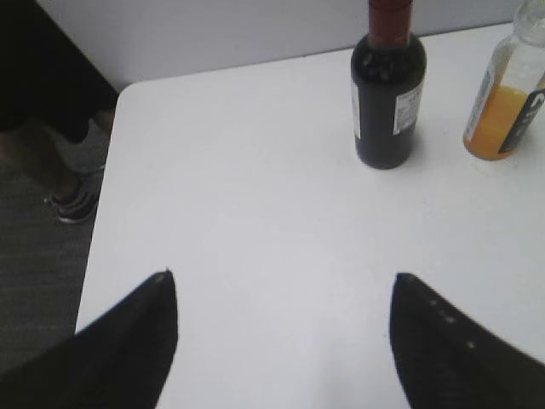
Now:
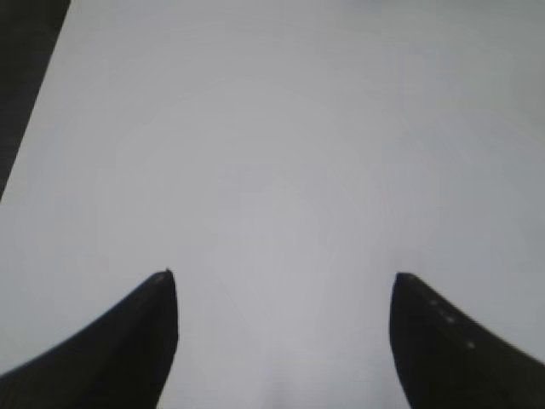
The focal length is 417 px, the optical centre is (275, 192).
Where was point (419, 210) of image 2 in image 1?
out of view
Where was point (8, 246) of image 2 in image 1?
out of view
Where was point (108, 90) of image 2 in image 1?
hidden
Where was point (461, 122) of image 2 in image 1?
hidden
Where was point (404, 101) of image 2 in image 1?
hidden
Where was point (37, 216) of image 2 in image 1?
out of view
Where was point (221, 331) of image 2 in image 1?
out of view
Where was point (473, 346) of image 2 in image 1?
on the gripper
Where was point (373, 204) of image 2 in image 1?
out of view
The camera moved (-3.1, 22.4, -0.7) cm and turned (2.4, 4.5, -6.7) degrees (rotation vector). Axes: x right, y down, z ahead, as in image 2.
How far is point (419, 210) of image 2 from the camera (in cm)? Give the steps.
Same point in image 1: out of view, so can't triangulate
Depth by eye ≈ 35.0 cm
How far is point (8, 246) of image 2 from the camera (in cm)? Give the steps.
Same point in image 1: out of view, so can't triangulate
Depth by eye ≈ 37.0 cm
